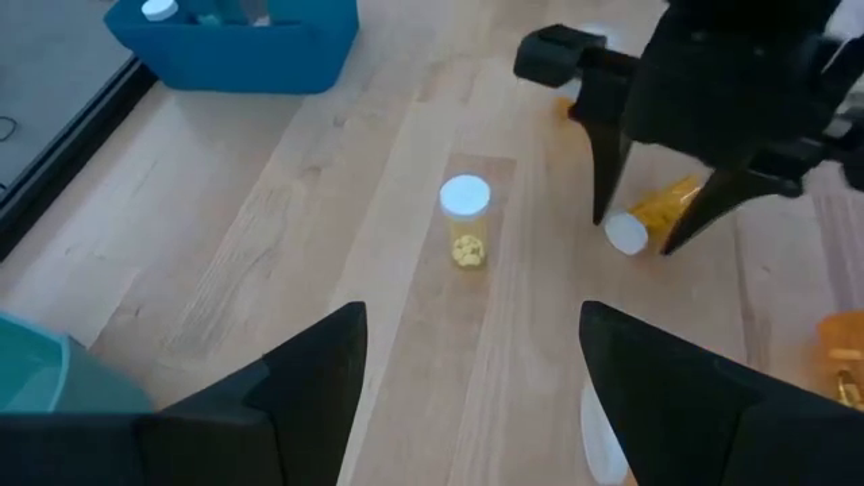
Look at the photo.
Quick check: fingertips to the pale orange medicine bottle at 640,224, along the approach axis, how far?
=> 13.6 centimeters
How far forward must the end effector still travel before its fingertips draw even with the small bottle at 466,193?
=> 12.5 centimeters
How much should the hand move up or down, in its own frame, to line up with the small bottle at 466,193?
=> 0.4 centimeters up
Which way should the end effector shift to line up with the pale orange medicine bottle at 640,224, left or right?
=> right
